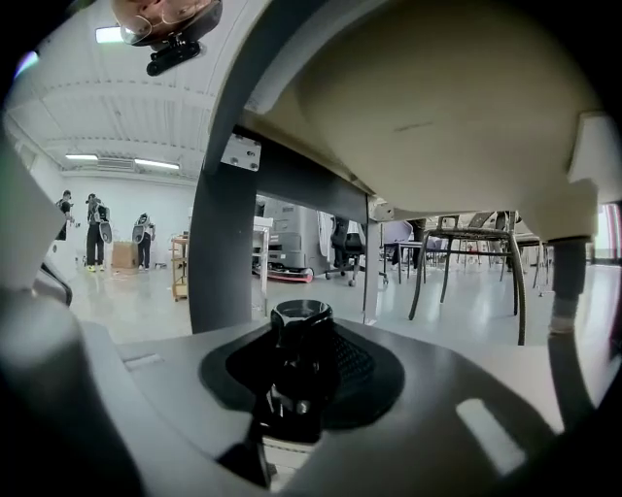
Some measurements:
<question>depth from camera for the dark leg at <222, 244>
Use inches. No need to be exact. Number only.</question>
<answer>5</answer>
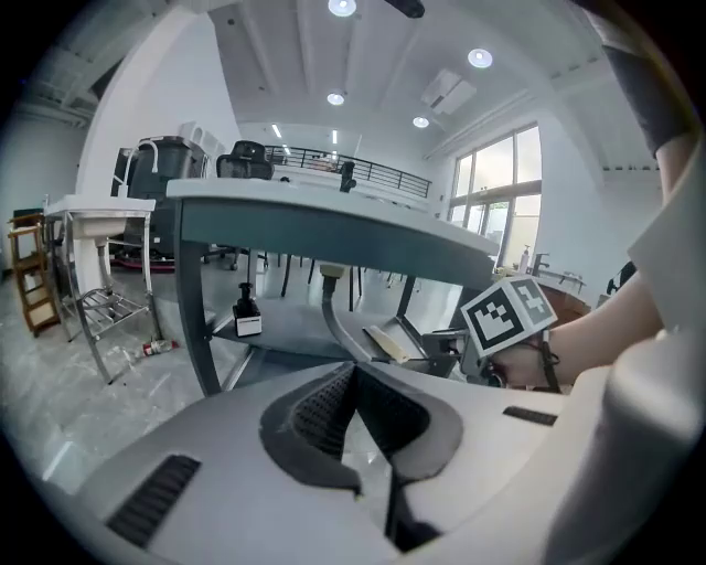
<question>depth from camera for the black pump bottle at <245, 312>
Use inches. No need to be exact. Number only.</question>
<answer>15</answer>
